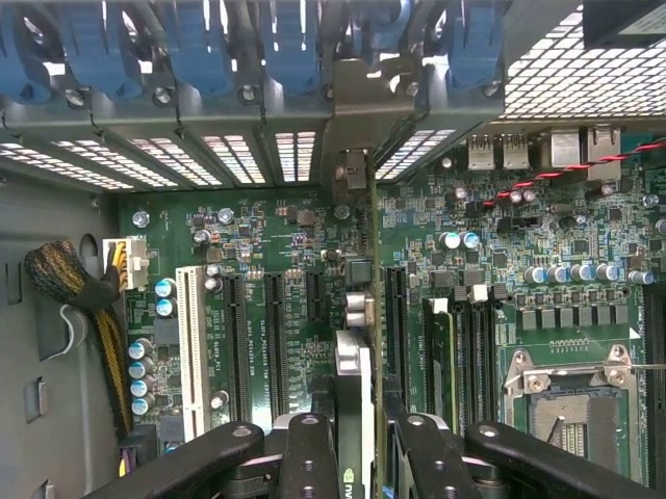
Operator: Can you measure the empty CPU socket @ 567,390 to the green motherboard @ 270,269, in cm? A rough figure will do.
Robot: 17 cm.
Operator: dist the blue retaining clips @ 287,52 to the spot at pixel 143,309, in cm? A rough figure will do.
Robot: 16 cm.
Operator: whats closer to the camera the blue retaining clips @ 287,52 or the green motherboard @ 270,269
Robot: The blue retaining clips.
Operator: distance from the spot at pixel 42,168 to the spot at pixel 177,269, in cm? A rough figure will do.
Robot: 7 cm.
